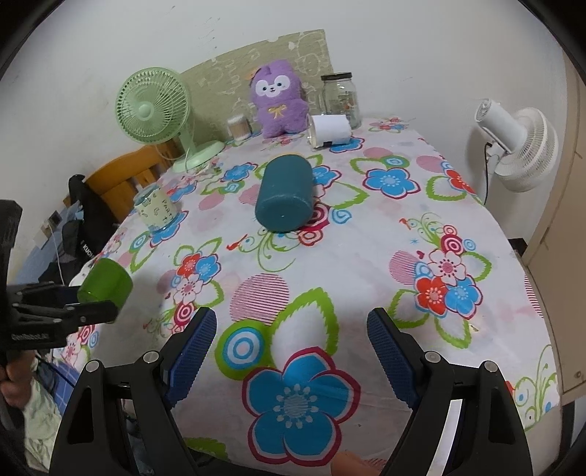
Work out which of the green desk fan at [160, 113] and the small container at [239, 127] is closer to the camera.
The green desk fan.

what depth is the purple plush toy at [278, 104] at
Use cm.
Approximately 47.4 centimeters.

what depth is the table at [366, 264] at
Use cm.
Approximately 20.2 centimeters.

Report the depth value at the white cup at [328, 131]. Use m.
Approximately 0.370 meters.

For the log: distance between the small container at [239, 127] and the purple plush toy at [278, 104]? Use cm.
Approximately 15.9 centimeters.

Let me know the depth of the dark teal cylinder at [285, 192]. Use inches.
Approximately 8.9 inches.

